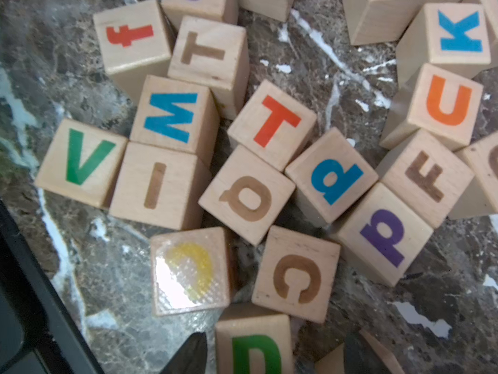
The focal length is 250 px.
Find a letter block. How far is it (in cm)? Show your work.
Pixel: (77, 172)
Opposite edges: (47, 151), (117, 174)
Apparent size = √((117 - 47)² + (174 - 151)²) = 74 px
True size ≈ 3.1 cm
Depth = focal length · true size / apparent size = 250 · 3.1 / 74 = 10.5 cm
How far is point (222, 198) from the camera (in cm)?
10.2
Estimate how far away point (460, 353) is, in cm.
12.5
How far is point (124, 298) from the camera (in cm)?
12.3
